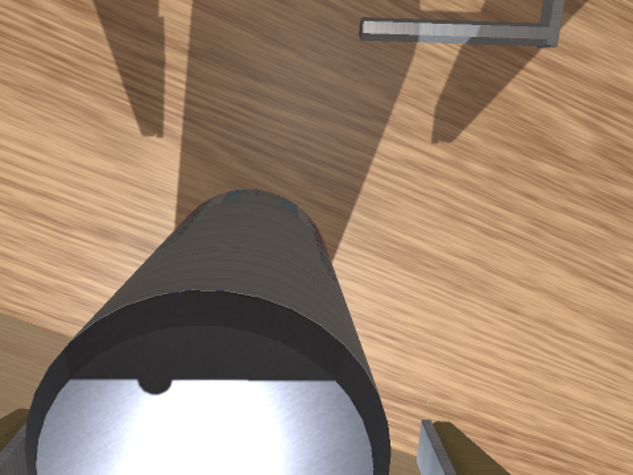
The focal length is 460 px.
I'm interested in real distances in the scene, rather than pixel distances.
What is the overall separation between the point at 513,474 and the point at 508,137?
163 mm

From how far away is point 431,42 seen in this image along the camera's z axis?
0.178m

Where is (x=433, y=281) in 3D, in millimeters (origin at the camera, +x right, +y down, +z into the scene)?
(50, 19, 206)

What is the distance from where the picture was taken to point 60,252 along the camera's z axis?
18.9 centimetres

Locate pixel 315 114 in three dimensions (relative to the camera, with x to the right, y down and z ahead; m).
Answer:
(0.000, -0.049, 0.184)

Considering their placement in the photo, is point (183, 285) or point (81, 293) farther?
point (81, 293)

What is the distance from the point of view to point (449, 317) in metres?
0.210

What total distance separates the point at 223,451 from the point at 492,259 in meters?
0.159

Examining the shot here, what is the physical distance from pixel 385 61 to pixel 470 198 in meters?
0.066

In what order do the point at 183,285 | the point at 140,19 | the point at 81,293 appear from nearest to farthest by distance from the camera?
the point at 183,285, the point at 140,19, the point at 81,293

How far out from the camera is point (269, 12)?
0.173m

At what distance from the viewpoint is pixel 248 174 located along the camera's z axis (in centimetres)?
18.8

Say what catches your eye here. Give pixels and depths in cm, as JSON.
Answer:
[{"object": "can", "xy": [216, 360], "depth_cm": 7.4}, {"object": "hex key", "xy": [468, 29], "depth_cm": 17.4}]

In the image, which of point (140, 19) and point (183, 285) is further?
point (140, 19)

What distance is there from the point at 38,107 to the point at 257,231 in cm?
11.9

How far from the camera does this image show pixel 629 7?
0.184 m

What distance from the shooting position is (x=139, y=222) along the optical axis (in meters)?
0.189

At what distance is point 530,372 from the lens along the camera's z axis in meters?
0.221
